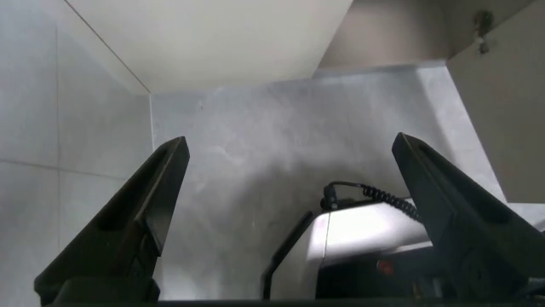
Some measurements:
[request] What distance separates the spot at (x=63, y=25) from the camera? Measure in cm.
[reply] 37.5 cm
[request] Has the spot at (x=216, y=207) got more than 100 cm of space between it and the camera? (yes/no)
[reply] no
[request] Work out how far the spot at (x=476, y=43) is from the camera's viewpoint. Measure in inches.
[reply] 24.4 in
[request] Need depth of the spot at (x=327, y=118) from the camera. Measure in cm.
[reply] 78.0 cm
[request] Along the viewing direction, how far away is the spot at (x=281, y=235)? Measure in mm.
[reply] 722 mm
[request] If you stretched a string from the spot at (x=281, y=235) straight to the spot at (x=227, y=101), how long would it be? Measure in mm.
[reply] 387 mm
